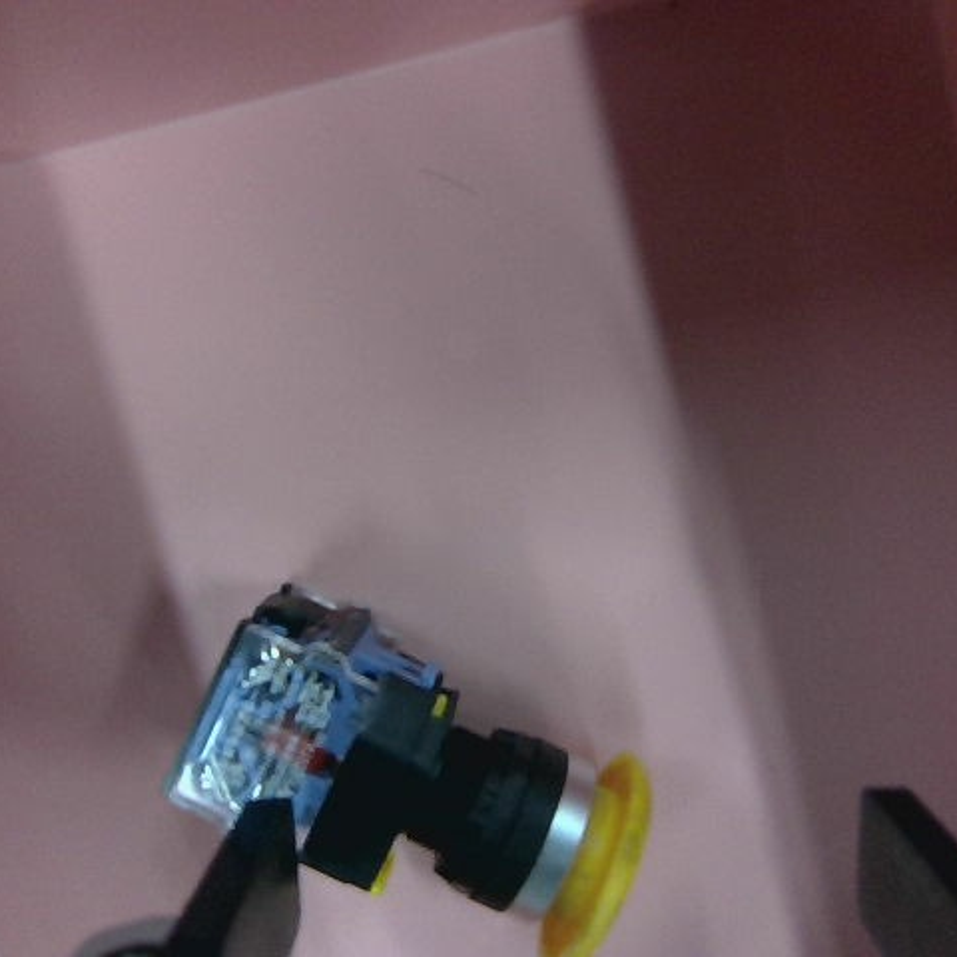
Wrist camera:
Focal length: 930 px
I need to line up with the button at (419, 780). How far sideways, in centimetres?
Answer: 2.5 cm left
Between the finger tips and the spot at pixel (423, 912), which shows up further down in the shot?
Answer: The spot at pixel (423, 912)
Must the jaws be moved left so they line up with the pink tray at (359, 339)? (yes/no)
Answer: Yes
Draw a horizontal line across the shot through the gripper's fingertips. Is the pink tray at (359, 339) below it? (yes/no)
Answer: No
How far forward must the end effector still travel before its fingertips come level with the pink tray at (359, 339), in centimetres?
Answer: About 1.6 cm
